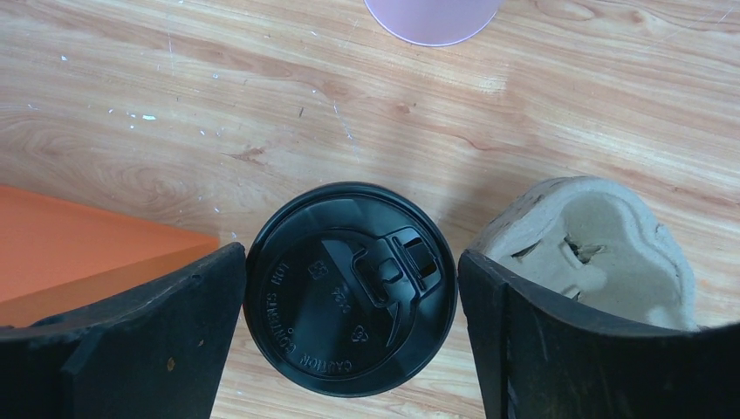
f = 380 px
Quick one: depth of the spot at <161, 210>?

approx. 0.259 m

Could you estimate how far the spot at <70, 162> is from the camera?

approx. 0.257 m

quick q: the spot at <489, 50> farther from cam than the spot at <330, 291>? Answer yes or no.

yes

How much farther away does the spot at <464, 393> sit than the spot at <364, 394>?

approx. 0.126 m

Can you tell how far the spot at <556, 157> is from the camera?

approx. 0.269 m

If you measured straight from the spot at <70, 162> to the spot at <489, 50> with a ruler, what would you get?

approx. 0.304 m

Not the pixel distance, the real one: how far is the spot at <556, 157> from the spot at <330, 291>?

approx. 0.209 m

